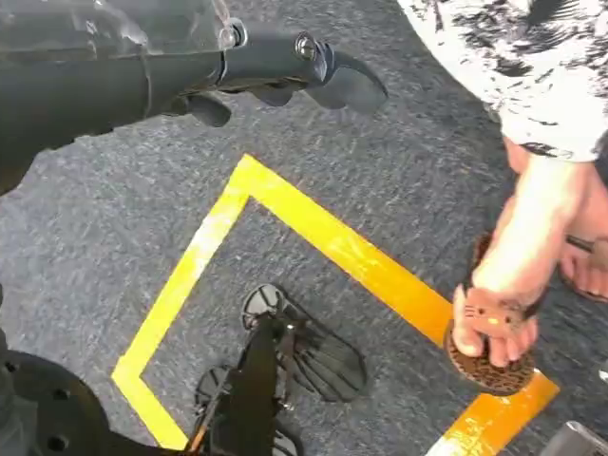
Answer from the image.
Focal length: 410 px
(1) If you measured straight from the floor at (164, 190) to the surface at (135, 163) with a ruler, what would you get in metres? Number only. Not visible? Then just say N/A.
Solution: 0.089
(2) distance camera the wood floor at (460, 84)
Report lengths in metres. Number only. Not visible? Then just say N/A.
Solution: N/A
